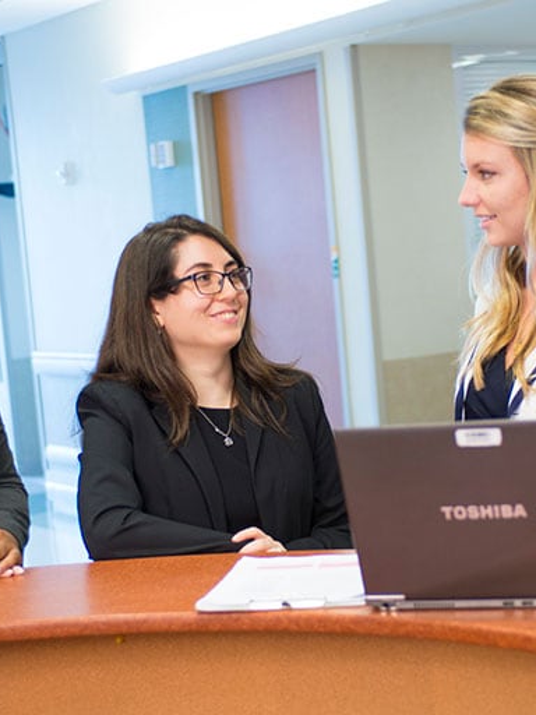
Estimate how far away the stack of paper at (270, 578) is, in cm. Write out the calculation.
Edge pixels: (196, 600), (365, 594)
Actual size ≈ 24.9 cm
Apparent size = sqrt((365 - 196)^2 + (600 - 594)^2) = 169 px
Focal length ≈ 1250 px
Depth = focal length * actual size / apparent size = 1250 * 24.9 / 169 = 184.2 cm
